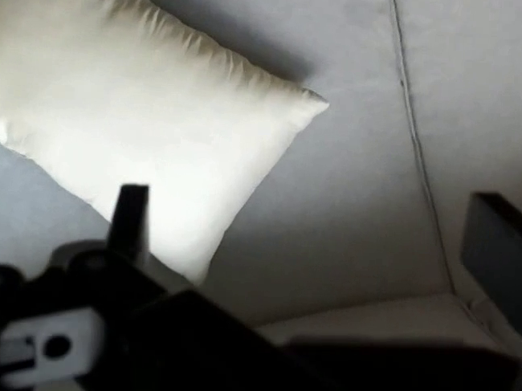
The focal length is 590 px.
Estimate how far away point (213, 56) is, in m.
0.657
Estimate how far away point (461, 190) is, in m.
0.790
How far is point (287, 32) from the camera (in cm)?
76.8
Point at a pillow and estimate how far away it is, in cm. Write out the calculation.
Pixel: (117, 67)
Edge pixels: (53, 179), (163, 9)
Span in the image = √((163 - 53)² + (179 - 9)²) = 202 px
Physical span ≈ 22.8 cm
Distance from the camera = focal length × physical span / span in the image = 590 × 22.8 / 202 = 66.6 cm
